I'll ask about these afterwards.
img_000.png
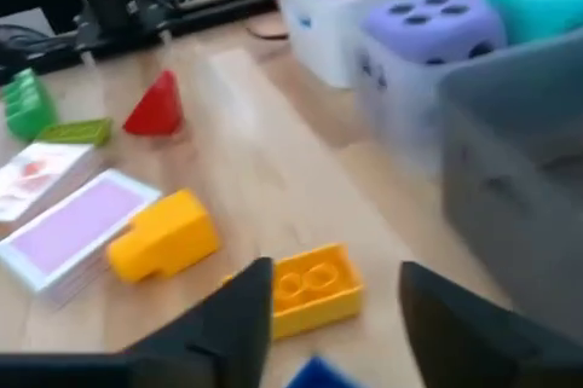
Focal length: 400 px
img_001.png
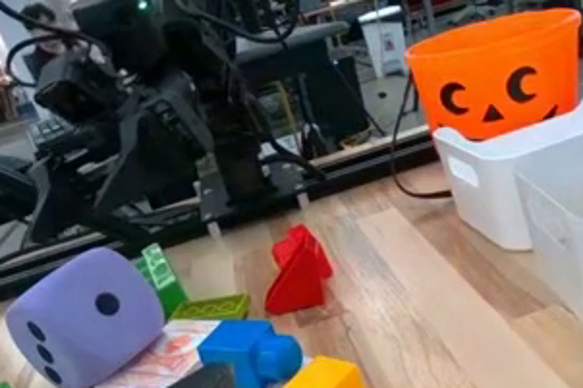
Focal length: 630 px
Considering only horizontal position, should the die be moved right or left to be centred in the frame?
Right
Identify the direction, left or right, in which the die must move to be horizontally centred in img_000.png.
Left
